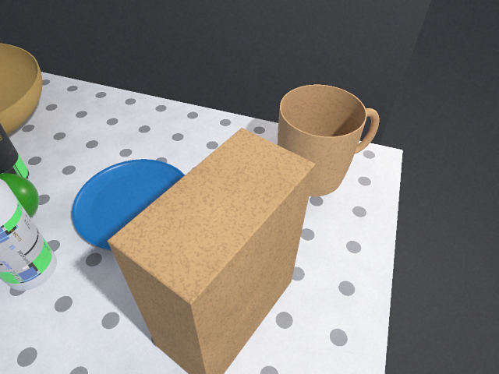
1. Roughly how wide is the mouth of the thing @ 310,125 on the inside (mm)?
96
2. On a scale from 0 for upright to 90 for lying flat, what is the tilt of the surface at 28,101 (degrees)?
9
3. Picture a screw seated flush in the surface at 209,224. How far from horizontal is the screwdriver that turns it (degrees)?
90
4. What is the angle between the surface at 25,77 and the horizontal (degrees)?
46
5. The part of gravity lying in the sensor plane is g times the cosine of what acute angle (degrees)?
48
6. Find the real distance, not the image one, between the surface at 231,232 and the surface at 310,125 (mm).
318
